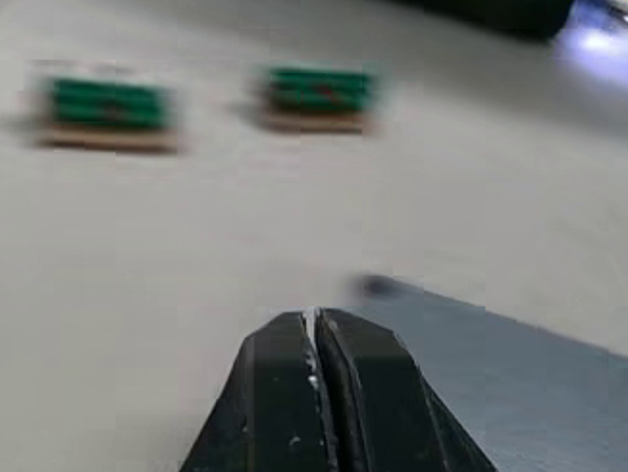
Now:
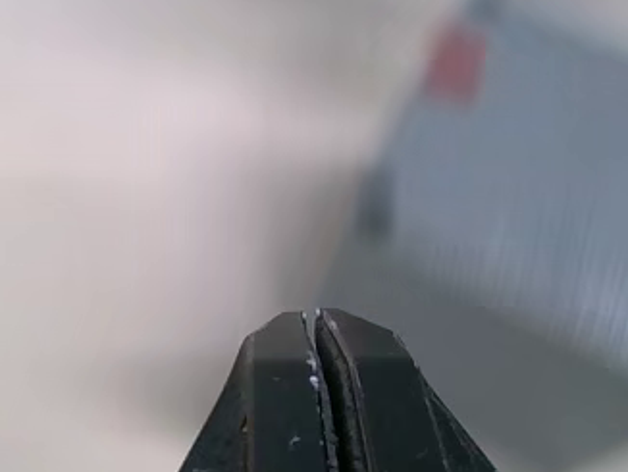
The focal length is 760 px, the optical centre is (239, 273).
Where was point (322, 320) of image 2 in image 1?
on the gripper
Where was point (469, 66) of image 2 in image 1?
hidden
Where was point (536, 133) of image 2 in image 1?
hidden
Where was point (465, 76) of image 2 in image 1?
hidden
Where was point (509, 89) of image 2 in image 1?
hidden
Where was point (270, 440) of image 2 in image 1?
on the gripper
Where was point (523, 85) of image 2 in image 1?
hidden
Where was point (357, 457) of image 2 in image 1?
on the gripper
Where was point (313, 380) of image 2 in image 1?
on the gripper
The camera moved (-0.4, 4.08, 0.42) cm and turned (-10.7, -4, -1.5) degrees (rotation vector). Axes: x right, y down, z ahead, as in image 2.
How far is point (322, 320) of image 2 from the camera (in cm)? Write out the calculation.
Same point in image 1: it moves with the camera, so can't triangulate
Depth by eye ~ 8.5 cm
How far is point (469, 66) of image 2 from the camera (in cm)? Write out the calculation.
Same point in image 1: hidden, so can't triangulate
Depth by eye ~ 15.1 cm
